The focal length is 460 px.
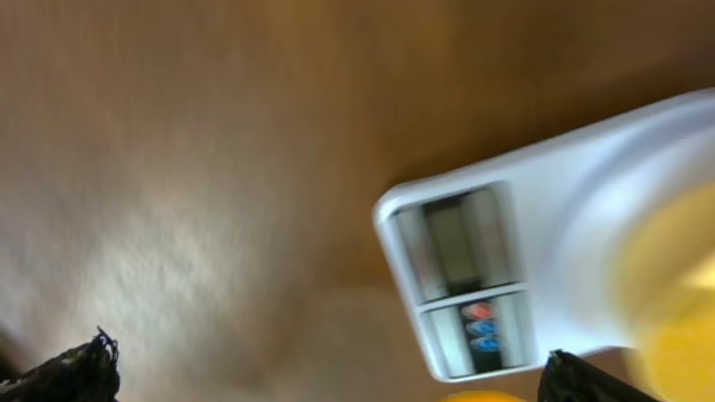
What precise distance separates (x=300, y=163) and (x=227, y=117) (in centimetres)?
4.2

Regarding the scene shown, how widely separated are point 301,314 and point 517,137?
0.526 ft

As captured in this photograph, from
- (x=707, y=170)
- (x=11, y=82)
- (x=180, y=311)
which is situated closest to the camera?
(x=11, y=82)

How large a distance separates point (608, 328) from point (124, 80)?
0.936 feet

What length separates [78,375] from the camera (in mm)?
78

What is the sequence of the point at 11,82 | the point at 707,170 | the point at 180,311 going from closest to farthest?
the point at 11,82 → the point at 707,170 → the point at 180,311

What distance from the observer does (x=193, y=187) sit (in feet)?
0.75

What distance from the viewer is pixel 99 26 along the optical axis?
0.19m

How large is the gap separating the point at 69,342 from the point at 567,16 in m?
0.33

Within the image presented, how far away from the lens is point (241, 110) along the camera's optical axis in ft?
0.70

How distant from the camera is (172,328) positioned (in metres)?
0.27

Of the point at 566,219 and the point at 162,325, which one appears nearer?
the point at 566,219

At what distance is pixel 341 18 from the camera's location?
0.20 metres

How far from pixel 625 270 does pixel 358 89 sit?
15.5 cm

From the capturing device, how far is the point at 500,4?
20.5cm

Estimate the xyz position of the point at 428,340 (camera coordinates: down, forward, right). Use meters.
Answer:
(0.087, 0.283, 0.044)

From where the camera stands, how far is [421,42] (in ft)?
0.69

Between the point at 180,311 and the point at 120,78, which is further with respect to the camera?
the point at 180,311

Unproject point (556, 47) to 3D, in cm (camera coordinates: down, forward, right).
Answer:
(-7.2, 21.8, 9.2)

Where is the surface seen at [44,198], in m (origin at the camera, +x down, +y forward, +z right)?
(-0.001, 0.222, -0.158)

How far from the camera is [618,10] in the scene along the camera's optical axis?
8.41 inches

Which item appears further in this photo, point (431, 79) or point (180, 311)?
point (180, 311)

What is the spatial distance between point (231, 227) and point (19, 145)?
0.350 ft
